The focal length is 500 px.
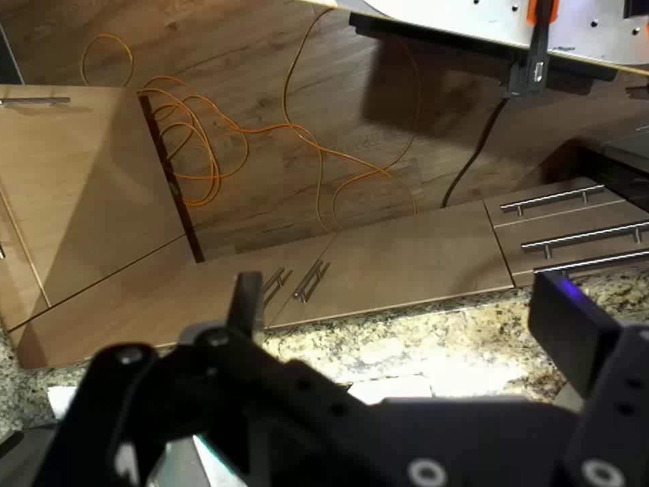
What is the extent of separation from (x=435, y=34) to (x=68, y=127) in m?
0.94

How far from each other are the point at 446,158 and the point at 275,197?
541 mm

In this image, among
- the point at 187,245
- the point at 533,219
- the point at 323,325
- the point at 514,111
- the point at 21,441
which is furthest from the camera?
the point at 187,245

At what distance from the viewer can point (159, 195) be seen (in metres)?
1.51

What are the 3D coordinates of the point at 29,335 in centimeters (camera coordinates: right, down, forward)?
(-57.9, 18.0, 95.4)

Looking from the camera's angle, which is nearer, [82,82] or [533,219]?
[533,219]

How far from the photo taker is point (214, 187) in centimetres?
163.1

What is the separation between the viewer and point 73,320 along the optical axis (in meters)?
1.07

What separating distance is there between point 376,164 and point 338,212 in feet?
0.63

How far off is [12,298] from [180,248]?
2.117 ft

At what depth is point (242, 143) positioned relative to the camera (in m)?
1.57

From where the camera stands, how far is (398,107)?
56.42 inches

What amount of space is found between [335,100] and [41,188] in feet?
2.70

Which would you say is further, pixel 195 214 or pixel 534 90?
pixel 195 214

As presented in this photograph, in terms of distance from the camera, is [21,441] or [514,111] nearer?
[21,441]

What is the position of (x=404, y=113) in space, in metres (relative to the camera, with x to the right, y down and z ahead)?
(0.229, -0.375, 1.434)

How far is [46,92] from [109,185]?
0.27m

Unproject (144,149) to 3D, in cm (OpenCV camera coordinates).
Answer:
(-54.7, -28.4, 148.7)

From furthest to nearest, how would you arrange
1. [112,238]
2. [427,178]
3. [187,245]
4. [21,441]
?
1. [187,245]
2. [427,178]
3. [112,238]
4. [21,441]

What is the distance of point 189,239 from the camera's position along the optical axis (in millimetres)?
1682

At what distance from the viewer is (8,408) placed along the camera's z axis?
0.90 m

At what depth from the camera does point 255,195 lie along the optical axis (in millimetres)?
1608

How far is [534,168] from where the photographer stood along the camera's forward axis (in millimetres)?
1400
